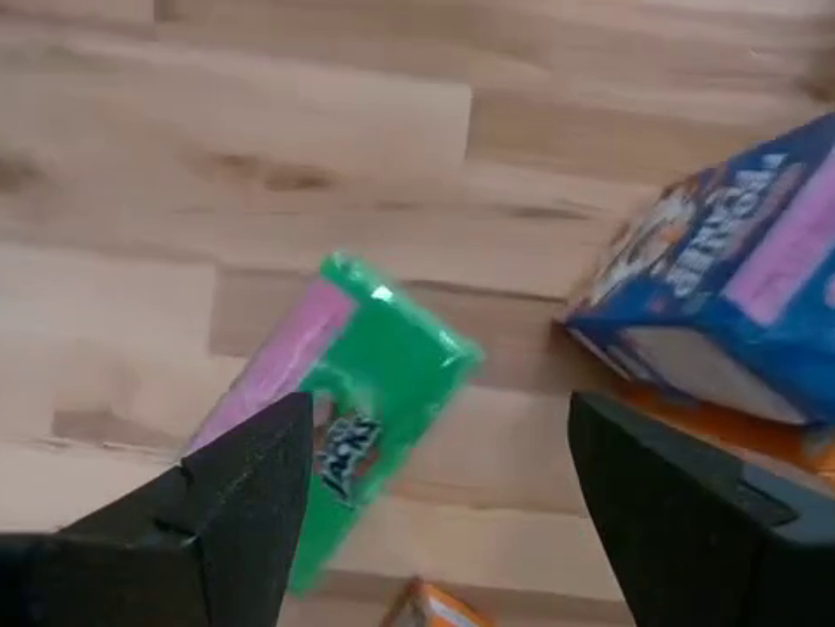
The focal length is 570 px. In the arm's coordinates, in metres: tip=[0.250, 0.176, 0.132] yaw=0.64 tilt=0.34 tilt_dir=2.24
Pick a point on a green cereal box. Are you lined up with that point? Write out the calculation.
Green cereal box: at (347, 412)
Spot straight below the gripper: (442, 394)
Error right in the image ≈ -0.022 m
Error up in the image ≈ -0.004 m
Image right, in the arm's axes = (cos(yaw), sin(yaw)) = (cos(0.64), sin(0.64)) = (0.802, 0.597)
Image up, in the arm's axes = (-sin(yaw), cos(yaw)) = (-0.597, 0.802)
Move = error right · image right + error up · image up = -0.022 · (0.802, 0.597) + (-0.004) · (-0.597, 0.802) = (-0.015, -0.016) m
Goal = tip + move = (0.250, 0.176) + (-0.015, -0.016) = (0.235, 0.160) m
Distance to move = √((-0.015)² + (-0.016)²) = 0.022 m
Lined up (within 0.02 m)? 0.022 ≥ 0.02, so no
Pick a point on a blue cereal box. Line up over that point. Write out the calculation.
Blue cereal box: at (779, 263)
Spot straight below the gripper: (442, 394)
Error right in the image ≈ 0.078 m
Error up in the image ≈ 0.030 m
Image right, in the arm's axes = (cos(yaw), sin(yaw)) = (cos(0.64), sin(0.64)) = (0.802, 0.597)
Image up, in the arm's axes = (-sin(yaw), cos(yaw)) = (-0.597, 0.802)
Move = error right · image right + error up · image up = 0.078 · (0.802, 0.597) + 0.030 · (-0.597, 0.802) = (0.045, 0.071) m
Goal = tip + move = (0.250, 0.176) + (0.045, 0.071) = (0.295, 0.247) m
Distance to move = √(0.045² + 0.071²) = 0.084 m
Already lined up (within 0.02 m)? 0.084 ≥ 0.02, so no
